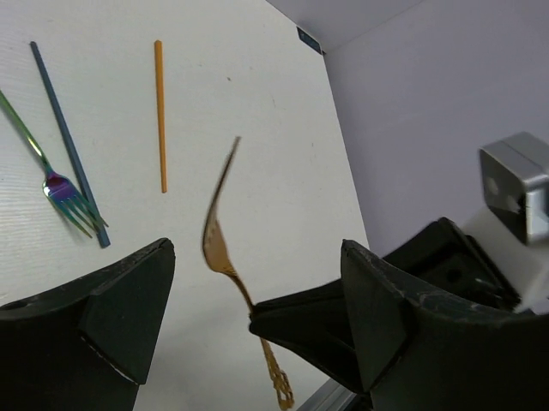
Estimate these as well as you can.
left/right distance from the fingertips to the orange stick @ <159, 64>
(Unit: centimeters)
left by 12.6 cm

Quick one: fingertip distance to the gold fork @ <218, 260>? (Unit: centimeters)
3.0 cm

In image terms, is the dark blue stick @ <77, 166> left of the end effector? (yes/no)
yes

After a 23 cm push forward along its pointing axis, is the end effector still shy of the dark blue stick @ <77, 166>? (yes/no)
no

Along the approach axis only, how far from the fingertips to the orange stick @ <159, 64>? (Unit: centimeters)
30.0 cm

